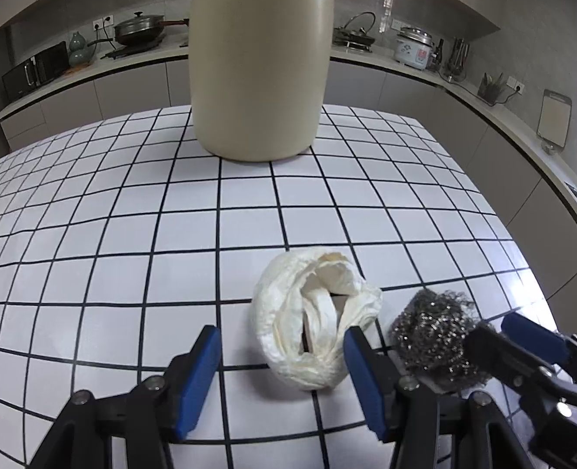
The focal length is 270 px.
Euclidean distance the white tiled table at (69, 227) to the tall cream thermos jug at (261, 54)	0.204 meters.
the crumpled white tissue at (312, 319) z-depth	0.120 meters.
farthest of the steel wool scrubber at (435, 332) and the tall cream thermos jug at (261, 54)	The tall cream thermos jug.
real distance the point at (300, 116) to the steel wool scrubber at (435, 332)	0.193 meters.
